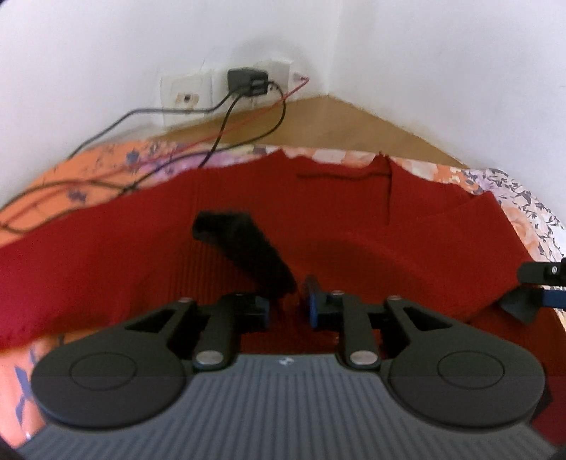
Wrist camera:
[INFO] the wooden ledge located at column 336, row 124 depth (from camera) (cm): 48.4
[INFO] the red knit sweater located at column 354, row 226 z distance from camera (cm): 24.8
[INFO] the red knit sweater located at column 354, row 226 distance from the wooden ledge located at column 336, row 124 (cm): 30.5
